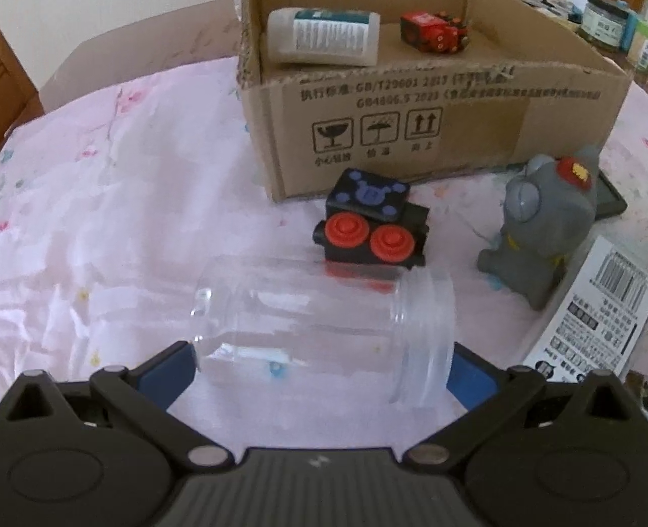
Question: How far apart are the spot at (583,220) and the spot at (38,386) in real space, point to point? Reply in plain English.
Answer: Around 18.6 centimeters, point to point.

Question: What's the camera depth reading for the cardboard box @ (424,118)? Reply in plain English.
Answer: It's 17.8 centimeters away.

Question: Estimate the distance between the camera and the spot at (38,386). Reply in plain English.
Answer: 7.1 centimeters.

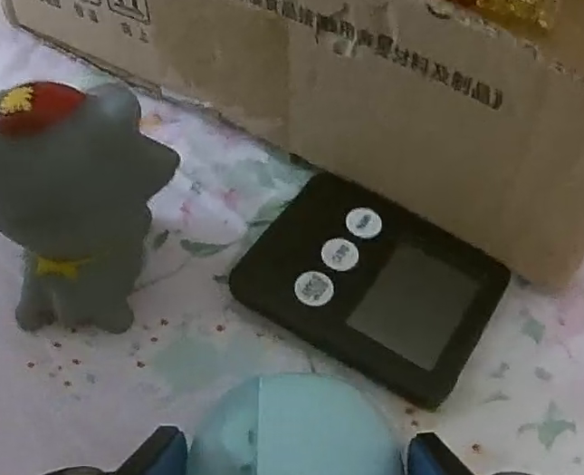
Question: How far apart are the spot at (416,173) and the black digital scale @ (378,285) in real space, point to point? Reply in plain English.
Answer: Around 3.4 centimeters, point to point.

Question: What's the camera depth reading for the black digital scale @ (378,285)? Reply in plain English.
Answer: It's 18.8 centimeters away.

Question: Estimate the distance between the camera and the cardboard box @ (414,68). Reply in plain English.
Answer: 16.5 centimeters.

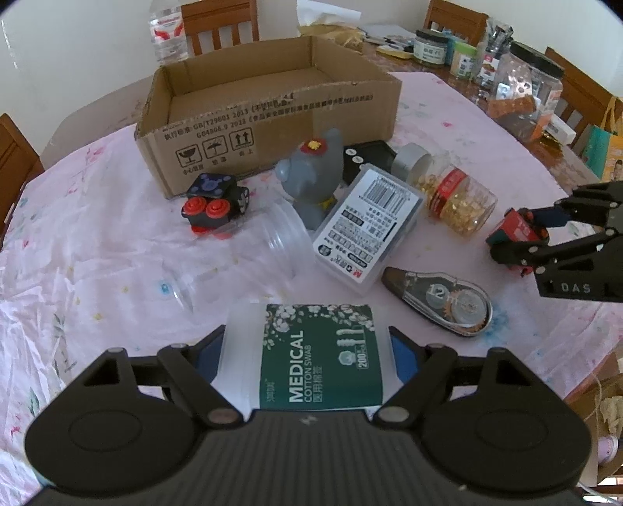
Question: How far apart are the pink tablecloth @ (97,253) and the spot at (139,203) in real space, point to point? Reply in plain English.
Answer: Around 6.7 centimeters, point to point.

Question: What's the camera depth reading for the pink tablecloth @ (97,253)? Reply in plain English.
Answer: It's 22.2 centimeters away.

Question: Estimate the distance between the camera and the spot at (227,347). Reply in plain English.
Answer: 13.0 centimeters.

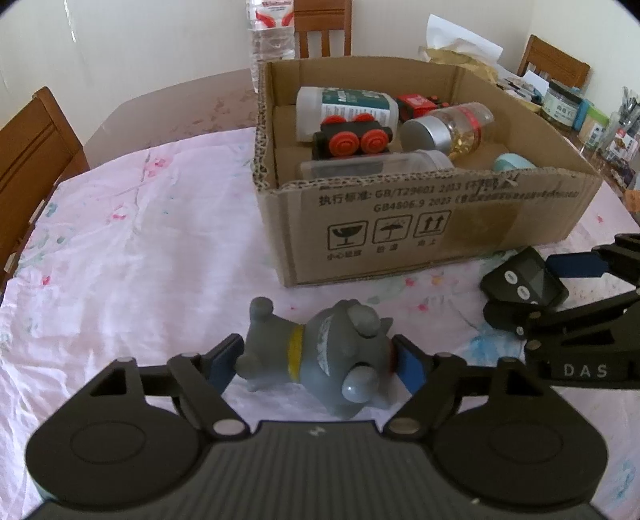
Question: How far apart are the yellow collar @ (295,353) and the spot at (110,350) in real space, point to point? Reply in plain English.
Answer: Around 12.8 centimeters, point to point.

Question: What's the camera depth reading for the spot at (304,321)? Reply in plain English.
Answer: It's 16.9 centimeters away.

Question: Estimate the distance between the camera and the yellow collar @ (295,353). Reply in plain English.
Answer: 12.4 centimeters.

